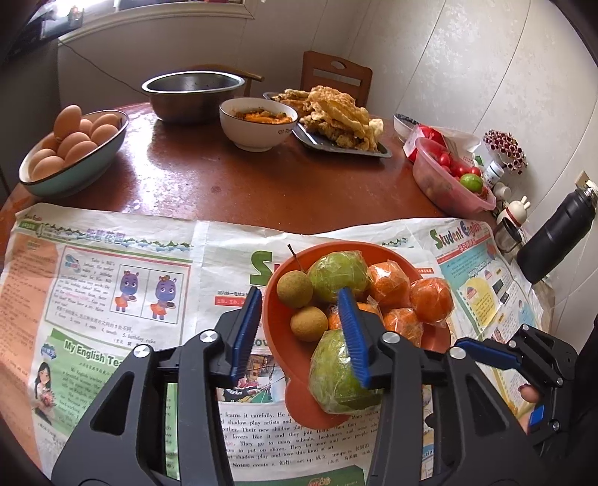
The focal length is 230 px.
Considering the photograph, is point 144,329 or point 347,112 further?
point 347,112

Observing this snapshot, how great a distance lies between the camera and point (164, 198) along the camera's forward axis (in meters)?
0.22

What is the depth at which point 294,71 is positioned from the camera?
1.00 m

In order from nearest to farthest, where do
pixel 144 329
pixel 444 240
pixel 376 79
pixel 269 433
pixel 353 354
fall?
pixel 353 354
pixel 269 433
pixel 144 329
pixel 444 240
pixel 376 79

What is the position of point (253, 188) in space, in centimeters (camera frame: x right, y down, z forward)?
(-5.4, -6.0, 26.3)

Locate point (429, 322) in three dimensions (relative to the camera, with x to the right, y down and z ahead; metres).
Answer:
(0.105, 0.066, 0.155)

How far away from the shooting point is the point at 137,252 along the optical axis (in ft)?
0.53

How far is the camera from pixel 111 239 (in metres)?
0.16

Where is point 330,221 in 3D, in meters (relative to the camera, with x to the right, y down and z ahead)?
(0.036, -0.021, 0.261)

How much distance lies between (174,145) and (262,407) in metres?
0.34

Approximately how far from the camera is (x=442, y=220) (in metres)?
0.32

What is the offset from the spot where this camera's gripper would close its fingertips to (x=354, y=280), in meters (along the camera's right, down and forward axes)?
(0.042, -0.004, 0.035)

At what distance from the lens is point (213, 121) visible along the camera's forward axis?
0.35 meters

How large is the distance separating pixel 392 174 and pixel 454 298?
0.827 ft

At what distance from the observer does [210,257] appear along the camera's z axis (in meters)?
0.18

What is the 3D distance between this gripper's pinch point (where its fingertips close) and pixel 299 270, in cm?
5.2

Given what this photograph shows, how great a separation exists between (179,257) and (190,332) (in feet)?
0.21

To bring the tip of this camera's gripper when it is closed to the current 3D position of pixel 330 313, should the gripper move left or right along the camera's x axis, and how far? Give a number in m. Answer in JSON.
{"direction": "right", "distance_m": 0.023}

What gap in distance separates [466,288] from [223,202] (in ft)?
1.09

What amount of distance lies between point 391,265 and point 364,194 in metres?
0.16

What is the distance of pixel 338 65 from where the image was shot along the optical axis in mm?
926

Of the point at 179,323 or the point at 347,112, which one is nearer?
the point at 179,323

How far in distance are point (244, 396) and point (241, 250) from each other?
0.386 feet

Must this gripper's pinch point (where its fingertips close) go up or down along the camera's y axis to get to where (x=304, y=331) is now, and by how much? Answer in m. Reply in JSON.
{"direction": "down", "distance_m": 0.028}

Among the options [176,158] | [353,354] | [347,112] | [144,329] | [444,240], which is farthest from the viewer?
[347,112]

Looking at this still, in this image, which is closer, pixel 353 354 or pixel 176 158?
pixel 353 354

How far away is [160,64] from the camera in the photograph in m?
0.65
